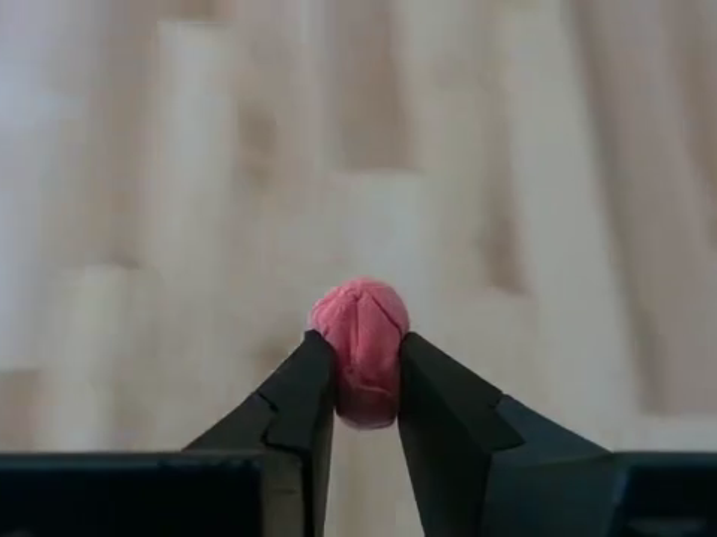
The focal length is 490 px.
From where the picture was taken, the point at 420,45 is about 0.267 meters away.
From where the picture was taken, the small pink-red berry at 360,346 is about 0.096 meters away.
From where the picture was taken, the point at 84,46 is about 0.270 meters away.
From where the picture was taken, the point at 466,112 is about 0.254 meters away.
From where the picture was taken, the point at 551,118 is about 0.253 meters away.
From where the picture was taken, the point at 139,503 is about 0.035 meters away.
